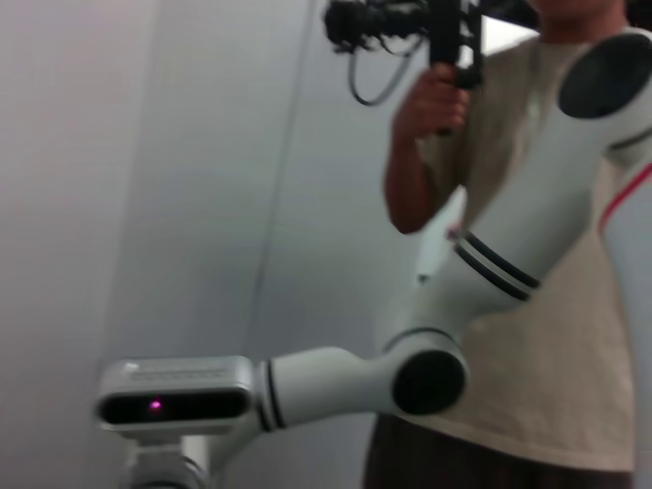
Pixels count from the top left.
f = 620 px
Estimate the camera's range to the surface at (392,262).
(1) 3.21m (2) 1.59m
2
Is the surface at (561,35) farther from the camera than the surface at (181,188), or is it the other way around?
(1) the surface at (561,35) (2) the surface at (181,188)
2
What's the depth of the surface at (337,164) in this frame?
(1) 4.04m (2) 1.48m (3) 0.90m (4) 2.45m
2
